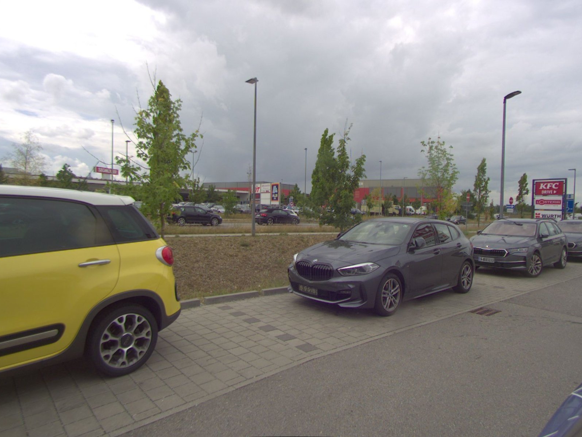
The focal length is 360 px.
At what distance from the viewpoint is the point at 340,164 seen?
532 inches

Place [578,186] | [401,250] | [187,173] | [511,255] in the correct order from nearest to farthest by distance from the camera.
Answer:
[401,250]
[511,255]
[187,173]
[578,186]

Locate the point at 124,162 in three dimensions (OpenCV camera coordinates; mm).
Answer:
(-3766, -1213, 8210)

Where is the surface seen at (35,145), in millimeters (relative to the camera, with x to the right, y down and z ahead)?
(-22667, -6237, 32112)

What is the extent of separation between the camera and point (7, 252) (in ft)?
8.91

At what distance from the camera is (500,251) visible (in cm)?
932

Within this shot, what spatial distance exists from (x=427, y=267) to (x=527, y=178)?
45721mm

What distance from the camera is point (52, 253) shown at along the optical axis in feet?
9.55

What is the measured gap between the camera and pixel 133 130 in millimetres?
9330

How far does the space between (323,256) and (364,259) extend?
27.2 inches

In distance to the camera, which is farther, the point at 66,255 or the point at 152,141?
the point at 152,141

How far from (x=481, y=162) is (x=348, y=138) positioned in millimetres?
28634

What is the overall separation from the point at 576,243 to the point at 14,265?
51.1 feet

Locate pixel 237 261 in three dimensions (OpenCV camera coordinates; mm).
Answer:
(-2098, 1622, 14134)

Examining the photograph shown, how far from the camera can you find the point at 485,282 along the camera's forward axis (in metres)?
8.23

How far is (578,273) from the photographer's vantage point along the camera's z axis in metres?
9.80

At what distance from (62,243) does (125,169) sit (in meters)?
5.66

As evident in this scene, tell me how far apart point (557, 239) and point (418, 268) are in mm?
6942

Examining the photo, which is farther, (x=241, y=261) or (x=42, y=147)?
(x=42, y=147)

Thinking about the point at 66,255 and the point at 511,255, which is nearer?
the point at 66,255

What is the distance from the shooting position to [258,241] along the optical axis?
16.1m

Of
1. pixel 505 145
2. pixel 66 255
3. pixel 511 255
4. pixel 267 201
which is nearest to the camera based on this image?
pixel 66 255

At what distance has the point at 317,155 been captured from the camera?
47.2ft
